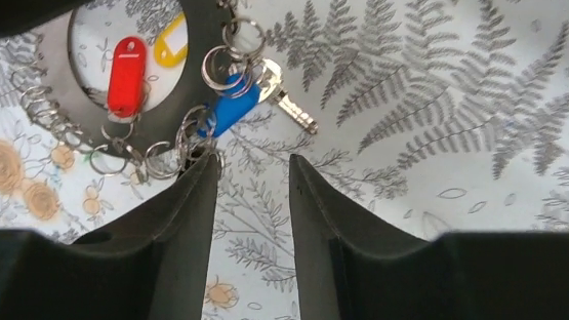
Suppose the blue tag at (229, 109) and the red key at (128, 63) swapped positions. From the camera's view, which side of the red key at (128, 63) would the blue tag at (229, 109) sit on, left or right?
left
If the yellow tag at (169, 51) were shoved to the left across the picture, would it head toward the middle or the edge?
the edge
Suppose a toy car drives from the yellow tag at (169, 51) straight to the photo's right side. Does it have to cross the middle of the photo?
yes
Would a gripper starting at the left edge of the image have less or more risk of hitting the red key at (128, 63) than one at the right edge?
more
